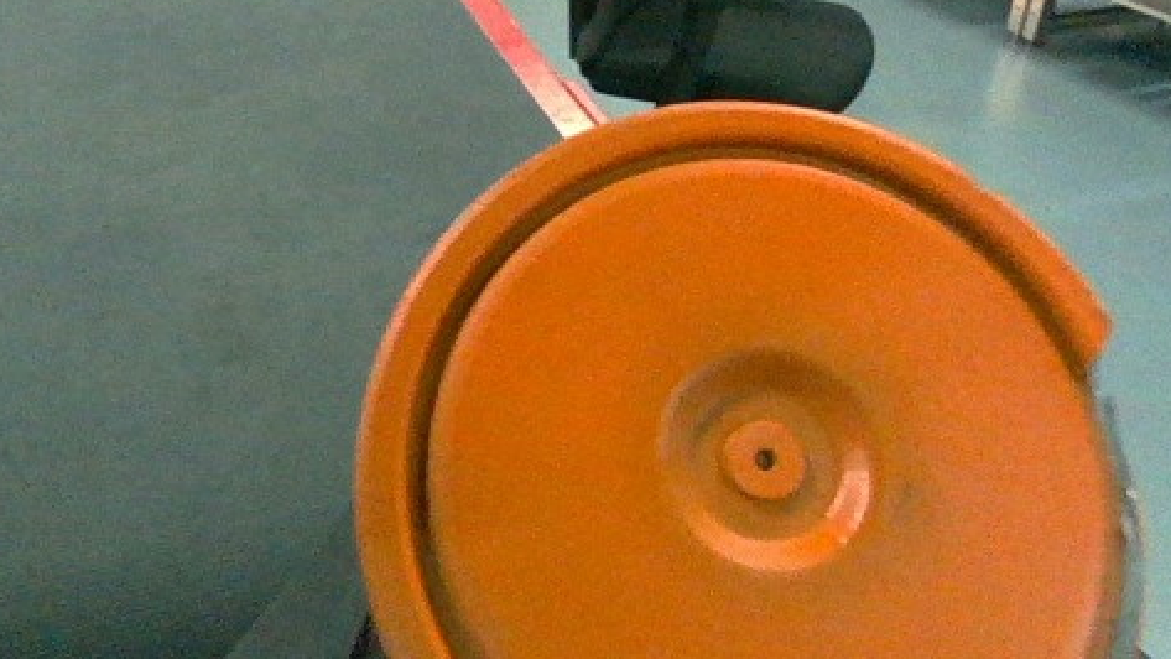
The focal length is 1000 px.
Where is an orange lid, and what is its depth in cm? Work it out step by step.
Pixel: (738, 499)
Edges: (360, 450), (1107, 450)
Apparent size = 1107 - 360 = 747 px
Physical size ≈ 5.0 cm
Depth = focal length * physical size / apparent size = 1000 * 5.0 / 747 = 6.7 cm
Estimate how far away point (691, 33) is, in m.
1.632
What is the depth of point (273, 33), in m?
0.830
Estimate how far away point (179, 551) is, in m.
0.369
